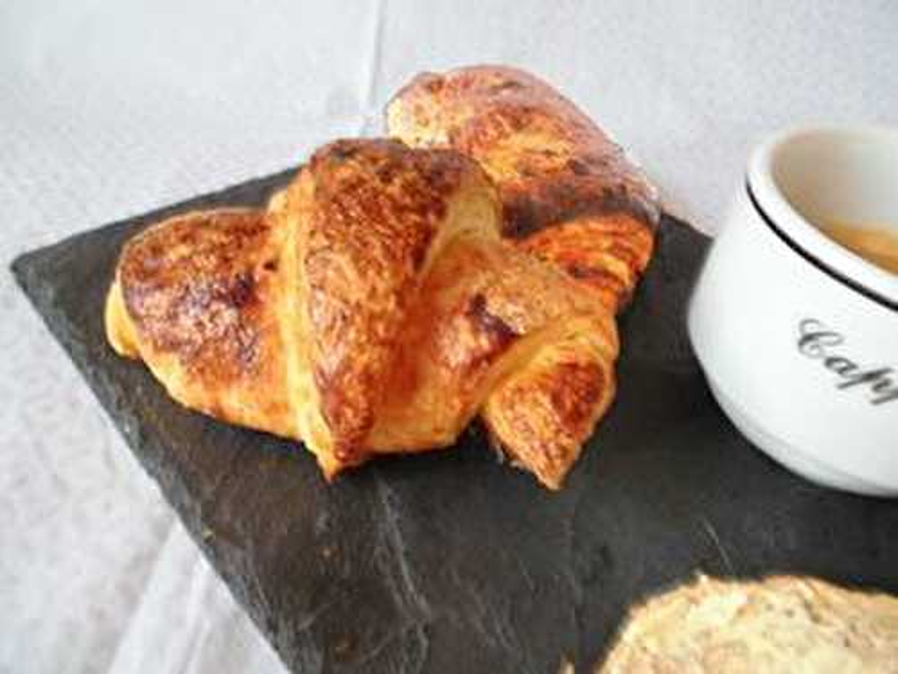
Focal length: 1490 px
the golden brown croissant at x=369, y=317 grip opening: 8 centimetres
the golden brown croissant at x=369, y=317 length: 12 centimetres
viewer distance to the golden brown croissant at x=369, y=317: 34 centimetres
